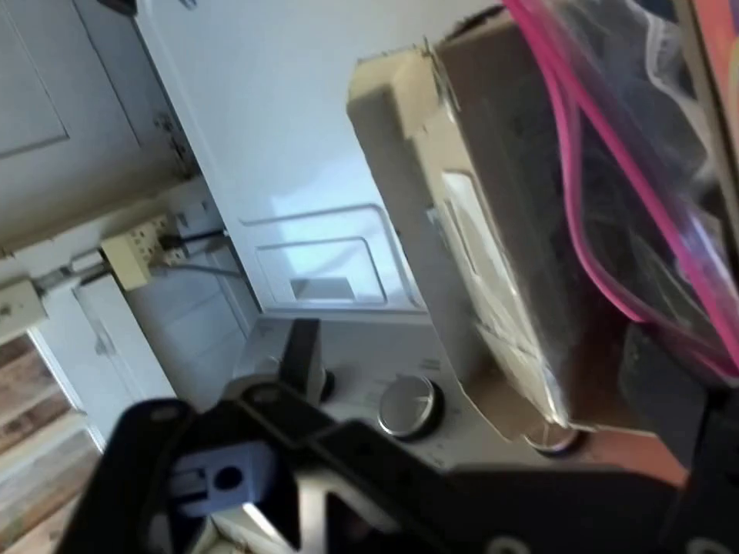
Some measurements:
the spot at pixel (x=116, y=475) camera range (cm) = 9.0
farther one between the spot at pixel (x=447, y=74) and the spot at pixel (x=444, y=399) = spot at pixel (x=444, y=399)
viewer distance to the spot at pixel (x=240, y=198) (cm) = 77.9
